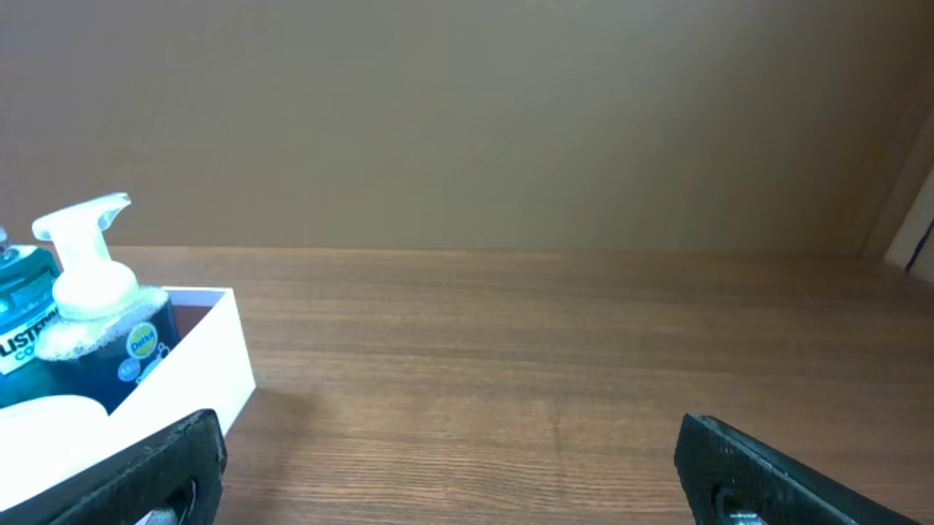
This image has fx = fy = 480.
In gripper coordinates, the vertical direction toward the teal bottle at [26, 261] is down.
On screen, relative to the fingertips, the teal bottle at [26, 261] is higher.
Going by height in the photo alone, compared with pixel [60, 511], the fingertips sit higher.
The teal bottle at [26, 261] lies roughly 348mm from the fingertips.
